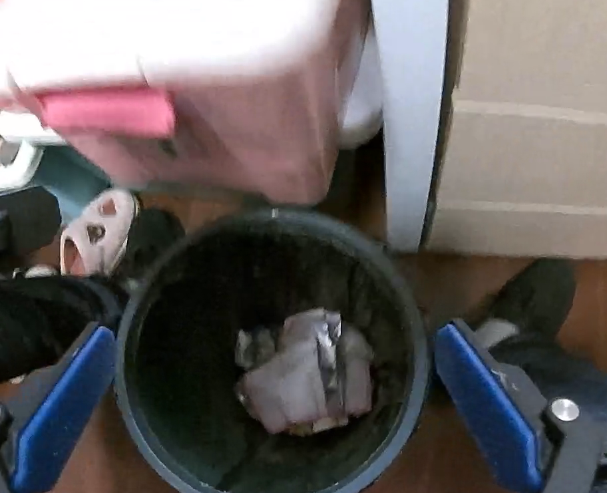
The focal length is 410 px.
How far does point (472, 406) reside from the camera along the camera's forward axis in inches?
3.74

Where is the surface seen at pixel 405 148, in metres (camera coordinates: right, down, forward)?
(0.097, -0.091, 0.371)

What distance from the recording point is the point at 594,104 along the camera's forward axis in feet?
0.781

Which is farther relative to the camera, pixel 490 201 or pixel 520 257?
pixel 520 257

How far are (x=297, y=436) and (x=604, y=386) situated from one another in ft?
1.249

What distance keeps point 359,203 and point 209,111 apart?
451 mm

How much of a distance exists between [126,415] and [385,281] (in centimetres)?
25.3

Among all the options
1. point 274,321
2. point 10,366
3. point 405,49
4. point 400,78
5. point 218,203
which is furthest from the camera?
point 218,203

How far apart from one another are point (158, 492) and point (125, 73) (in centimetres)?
65.8

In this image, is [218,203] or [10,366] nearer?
[10,366]

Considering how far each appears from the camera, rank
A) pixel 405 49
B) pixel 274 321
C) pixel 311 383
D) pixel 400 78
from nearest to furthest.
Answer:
pixel 405 49 → pixel 400 78 → pixel 311 383 → pixel 274 321

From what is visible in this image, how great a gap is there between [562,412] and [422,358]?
238 mm

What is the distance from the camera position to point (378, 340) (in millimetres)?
461

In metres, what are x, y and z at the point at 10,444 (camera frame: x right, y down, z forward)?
(-0.059, 0.043, 0.061)

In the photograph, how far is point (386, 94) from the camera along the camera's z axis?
0.308 m

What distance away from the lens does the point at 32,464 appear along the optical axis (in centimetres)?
6.2

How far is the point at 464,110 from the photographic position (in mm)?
281

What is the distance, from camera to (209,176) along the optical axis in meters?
0.333

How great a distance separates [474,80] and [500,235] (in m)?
0.302

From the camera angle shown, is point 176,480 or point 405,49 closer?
point 405,49

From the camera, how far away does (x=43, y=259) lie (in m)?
0.774

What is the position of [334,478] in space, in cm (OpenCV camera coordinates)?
(2.8, 19.4, 30.3)

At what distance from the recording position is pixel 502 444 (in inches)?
3.08
